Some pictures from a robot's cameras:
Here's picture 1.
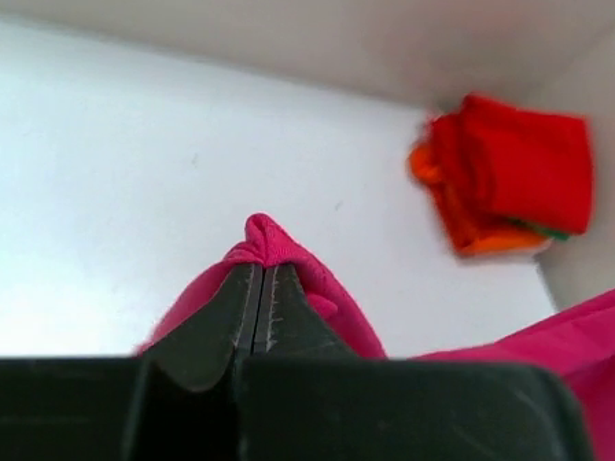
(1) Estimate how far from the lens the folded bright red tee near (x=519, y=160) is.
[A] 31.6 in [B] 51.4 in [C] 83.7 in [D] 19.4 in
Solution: A
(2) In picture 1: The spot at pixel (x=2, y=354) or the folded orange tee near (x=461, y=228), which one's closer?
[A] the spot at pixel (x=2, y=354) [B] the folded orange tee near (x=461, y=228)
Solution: A
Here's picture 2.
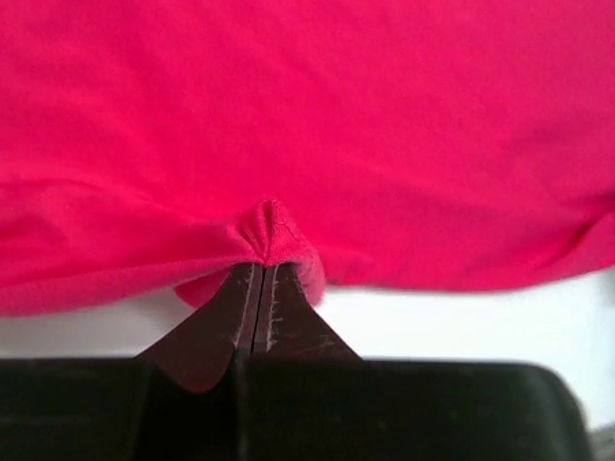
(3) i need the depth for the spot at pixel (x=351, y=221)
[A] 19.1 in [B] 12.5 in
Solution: B
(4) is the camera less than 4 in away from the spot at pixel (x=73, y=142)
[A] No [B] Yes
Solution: A
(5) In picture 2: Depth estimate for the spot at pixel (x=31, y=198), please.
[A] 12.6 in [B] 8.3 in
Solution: B
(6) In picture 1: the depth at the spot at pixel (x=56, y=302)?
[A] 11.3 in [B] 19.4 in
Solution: B
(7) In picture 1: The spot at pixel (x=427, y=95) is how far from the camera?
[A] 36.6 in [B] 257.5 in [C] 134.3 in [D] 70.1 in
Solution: A
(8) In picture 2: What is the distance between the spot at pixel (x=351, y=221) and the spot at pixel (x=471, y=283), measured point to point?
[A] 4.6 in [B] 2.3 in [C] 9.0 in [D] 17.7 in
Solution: A
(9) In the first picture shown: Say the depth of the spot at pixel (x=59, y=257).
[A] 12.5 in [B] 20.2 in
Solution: B
